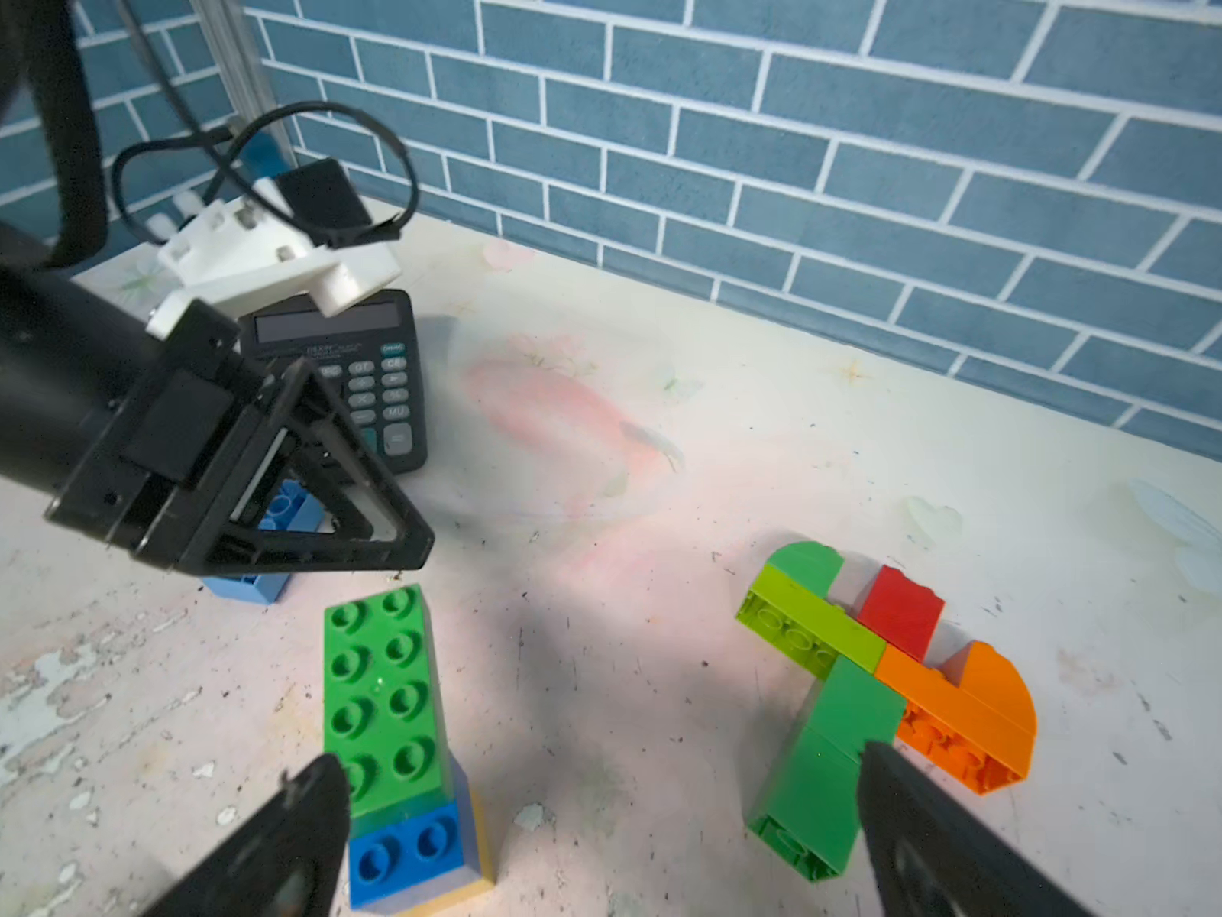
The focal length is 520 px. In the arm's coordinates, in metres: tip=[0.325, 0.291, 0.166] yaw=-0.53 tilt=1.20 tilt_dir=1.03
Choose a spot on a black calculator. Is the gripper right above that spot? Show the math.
Black calculator: pixel (358, 374)
Where the gripper would land: (585, 886)
Gap right in the picture: about -0.165 m
Gap up in the picture: about 0.267 m
Picture right, in the arm's axes = (cos(yaw), sin(yaw)) = (cos(-0.53), sin(-0.53)) = (0.863, -0.506)
Picture up, in the arm's axes = (-sin(yaw), cos(yaw)) = (0.506, 0.863)
Move = gap right * picture right + gap up * picture up = -0.165 * (0.863, -0.506) + 0.267 * (0.506, 0.863) = (-0.007, 0.314) m
New position = tip + move = (0.325, 0.291) + (-0.007, 0.314) = (0.318, 0.605) m
Distance to move = sqrt((-0.007)^2 + 0.314^2) = 0.314 m
Lined up (within 0.02 m)? 0.314 >= 0.02, so no
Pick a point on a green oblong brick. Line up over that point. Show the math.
Green oblong brick: pixel (383, 691)
Where the gripper would land: (585, 886)
Gap right in the picture: about -0.064 m
Gap up in the picture: about 0.033 m
Picture right, in the arm's axes = (cos(yaw), sin(yaw)) = (cos(-0.53), sin(-0.53)) = (0.863, -0.506)
Picture up, in the arm's axes = (-sin(yaw), cos(yaw)) = (0.506, 0.863)
Move = gap right * picture right + gap up * picture up = -0.064 * (0.863, -0.506) + 0.033 * (0.506, 0.863) = (-0.039, 0.061) m
New position = tip + move = (0.325, 0.291) + (-0.039, 0.061) = (0.286, 0.352) m
Distance to move = sqrt((-0.039)^2 + 0.061^2) = 0.072 m
Lined up already (within 0.02 m)? 0.072 >= 0.02, so no
